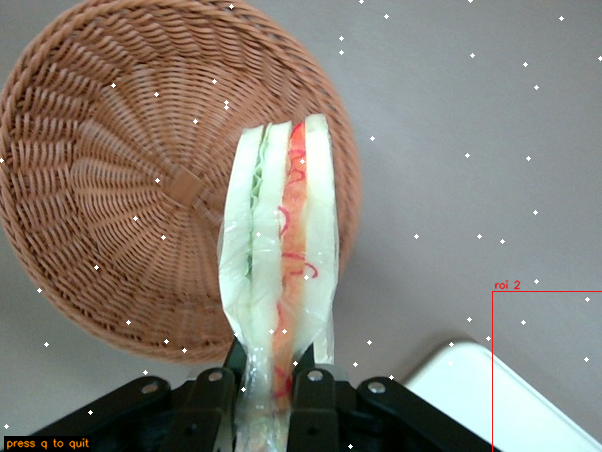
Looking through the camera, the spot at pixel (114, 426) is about nine centimetres away.
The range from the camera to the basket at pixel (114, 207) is thirty-three centimetres.
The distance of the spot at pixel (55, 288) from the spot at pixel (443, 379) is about thirty-seven centimetres.
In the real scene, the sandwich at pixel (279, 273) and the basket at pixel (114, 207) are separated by twenty-six centimetres, point to point.
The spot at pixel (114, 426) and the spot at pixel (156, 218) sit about twenty-six centimetres from each other.
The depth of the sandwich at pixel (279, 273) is thirteen centimetres.
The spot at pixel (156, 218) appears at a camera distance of thirty-three centimetres.
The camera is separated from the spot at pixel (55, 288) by thirty-one centimetres.
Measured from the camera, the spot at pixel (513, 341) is thirty-five centimetres away.
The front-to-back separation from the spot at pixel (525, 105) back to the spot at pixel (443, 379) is five centimetres.
